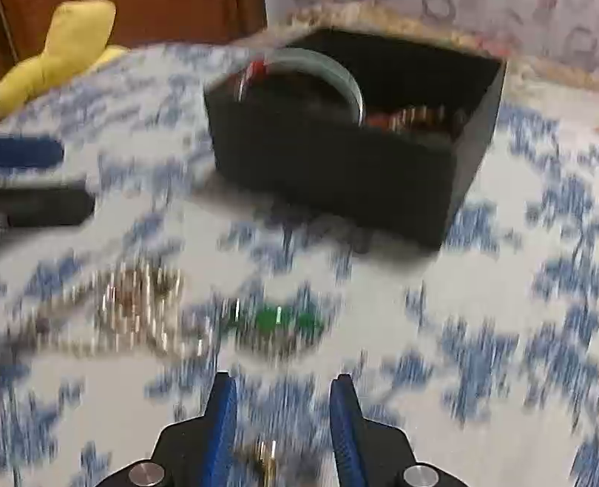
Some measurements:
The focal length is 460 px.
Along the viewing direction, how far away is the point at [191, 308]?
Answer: 0.186 m
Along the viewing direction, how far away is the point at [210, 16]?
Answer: 1.201 m
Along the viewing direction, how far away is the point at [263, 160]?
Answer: 0.225 m
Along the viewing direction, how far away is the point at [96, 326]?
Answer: 0.181 m
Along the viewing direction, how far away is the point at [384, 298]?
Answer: 0.185 m
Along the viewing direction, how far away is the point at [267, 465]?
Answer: 0.128 m
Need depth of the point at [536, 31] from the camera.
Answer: 1.644 m
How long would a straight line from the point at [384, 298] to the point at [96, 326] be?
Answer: 0.123 m
